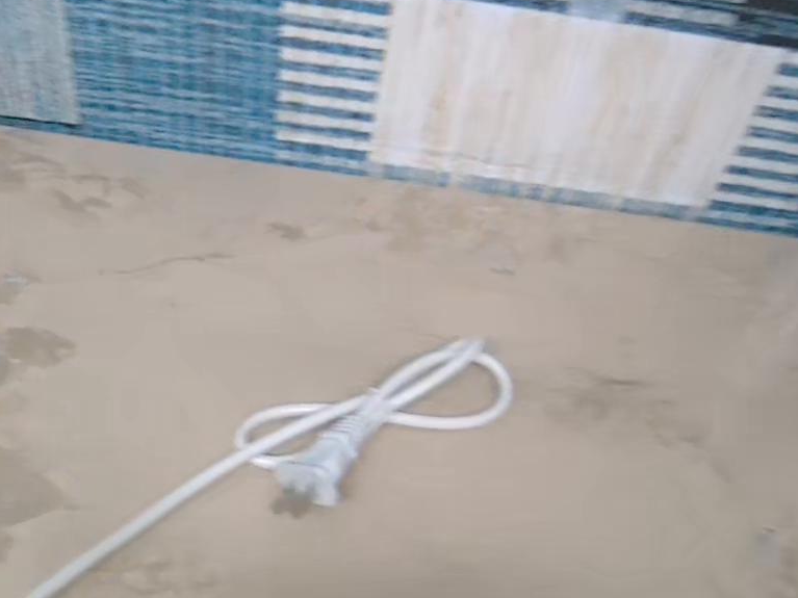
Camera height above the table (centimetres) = 27
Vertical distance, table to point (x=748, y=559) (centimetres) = 0
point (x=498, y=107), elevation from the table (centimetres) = 4
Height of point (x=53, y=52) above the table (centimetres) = 4
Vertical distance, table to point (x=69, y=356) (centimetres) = 0
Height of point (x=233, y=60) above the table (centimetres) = 5
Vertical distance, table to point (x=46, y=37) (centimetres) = 5
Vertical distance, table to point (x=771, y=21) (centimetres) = 12
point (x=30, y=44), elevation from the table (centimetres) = 4
